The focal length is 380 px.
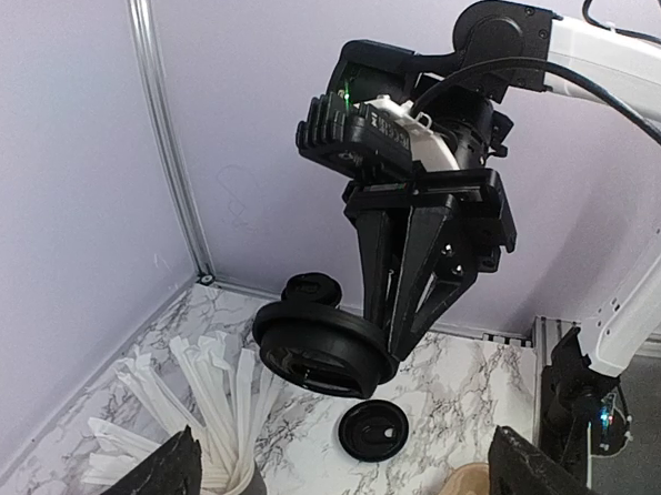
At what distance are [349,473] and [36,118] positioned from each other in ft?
2.301

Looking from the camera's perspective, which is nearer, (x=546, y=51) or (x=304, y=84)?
(x=546, y=51)

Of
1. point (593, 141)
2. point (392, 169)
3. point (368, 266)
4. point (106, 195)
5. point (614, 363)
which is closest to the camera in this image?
point (392, 169)

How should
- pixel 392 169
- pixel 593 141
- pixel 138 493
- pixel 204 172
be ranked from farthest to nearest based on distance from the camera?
pixel 204 172 > pixel 593 141 > pixel 392 169 > pixel 138 493

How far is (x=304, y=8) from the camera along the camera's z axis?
1.603 feet

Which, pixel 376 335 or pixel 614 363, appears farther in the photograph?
pixel 614 363

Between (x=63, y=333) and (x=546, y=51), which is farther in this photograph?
(x=63, y=333)

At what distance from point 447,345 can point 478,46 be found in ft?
1.565

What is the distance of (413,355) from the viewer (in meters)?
0.560

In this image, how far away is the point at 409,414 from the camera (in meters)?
0.469

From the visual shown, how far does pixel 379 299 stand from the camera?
0.648 feet

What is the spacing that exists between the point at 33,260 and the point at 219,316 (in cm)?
36.4

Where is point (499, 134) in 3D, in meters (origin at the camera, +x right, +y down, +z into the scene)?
(0.131, -0.089, 0.265)

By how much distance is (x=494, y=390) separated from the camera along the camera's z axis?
18.84 inches

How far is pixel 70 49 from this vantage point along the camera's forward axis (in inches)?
18.92

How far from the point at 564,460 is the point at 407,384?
252mm

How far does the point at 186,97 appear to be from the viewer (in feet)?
2.153

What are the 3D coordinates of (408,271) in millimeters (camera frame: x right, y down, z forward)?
(40, 12, 189)

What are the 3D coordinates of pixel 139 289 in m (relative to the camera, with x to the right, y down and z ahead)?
(-0.394, 0.083, 0.703)

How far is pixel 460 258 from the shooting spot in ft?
0.673

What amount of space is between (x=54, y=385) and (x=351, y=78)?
68.1 centimetres

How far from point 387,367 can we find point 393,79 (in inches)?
7.56

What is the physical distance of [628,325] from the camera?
0.282 meters
